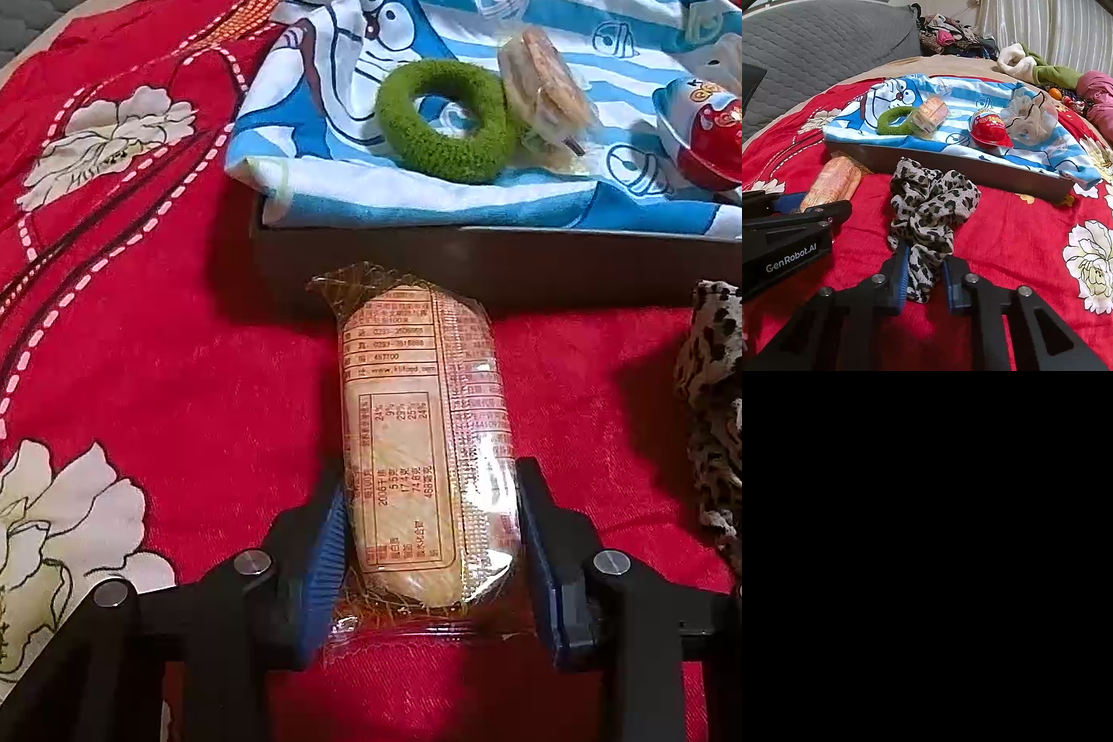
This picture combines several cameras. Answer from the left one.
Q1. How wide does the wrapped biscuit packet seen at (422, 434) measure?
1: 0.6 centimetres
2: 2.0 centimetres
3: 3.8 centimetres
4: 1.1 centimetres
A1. 3

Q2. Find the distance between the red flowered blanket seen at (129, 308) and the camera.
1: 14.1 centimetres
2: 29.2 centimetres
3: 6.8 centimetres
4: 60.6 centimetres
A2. 1

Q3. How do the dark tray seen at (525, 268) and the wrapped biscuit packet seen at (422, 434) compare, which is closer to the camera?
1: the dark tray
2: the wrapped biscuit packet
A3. 2

